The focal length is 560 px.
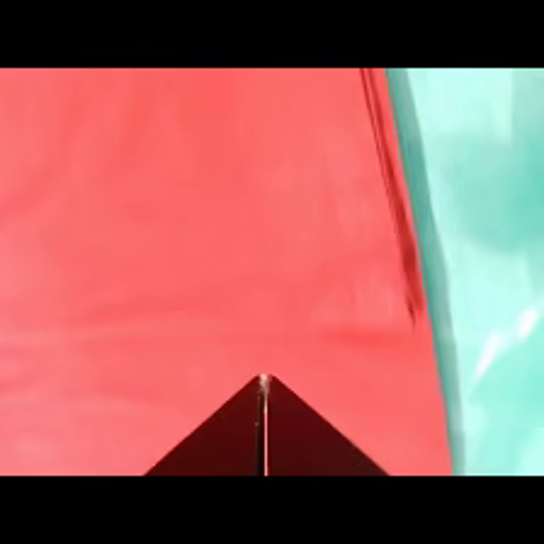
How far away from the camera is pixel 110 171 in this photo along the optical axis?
0.279 meters

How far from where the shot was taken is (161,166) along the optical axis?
0.266 m

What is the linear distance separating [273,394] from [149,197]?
15.7cm

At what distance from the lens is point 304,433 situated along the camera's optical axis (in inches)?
4.87

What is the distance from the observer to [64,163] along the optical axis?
0.289 m

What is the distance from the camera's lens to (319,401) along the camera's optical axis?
289 mm

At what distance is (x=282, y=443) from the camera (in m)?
0.125

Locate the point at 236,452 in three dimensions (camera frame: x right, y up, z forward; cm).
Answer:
(0.0, -3.1, 11.6)

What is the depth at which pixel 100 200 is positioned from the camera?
28.9 centimetres

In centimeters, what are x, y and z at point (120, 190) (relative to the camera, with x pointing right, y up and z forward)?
(-5.9, 5.6, 28.1)

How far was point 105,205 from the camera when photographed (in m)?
0.289

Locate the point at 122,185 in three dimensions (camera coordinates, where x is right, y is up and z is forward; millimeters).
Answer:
(-57, 59, 280)

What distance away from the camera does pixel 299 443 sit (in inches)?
4.69

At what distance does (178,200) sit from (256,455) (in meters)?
0.162
